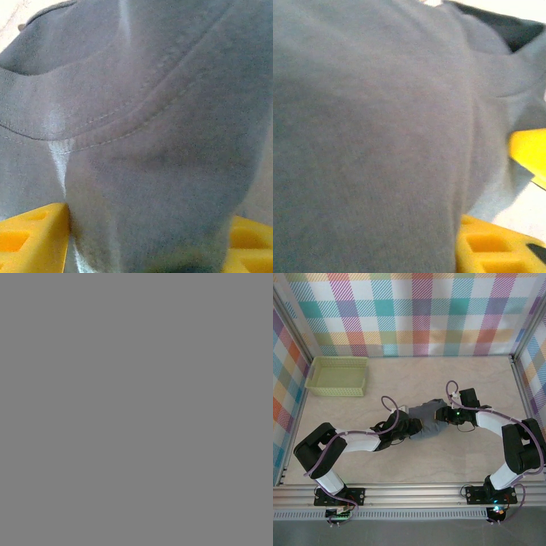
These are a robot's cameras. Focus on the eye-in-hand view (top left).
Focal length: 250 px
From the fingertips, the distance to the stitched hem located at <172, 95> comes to 48 millimetres.
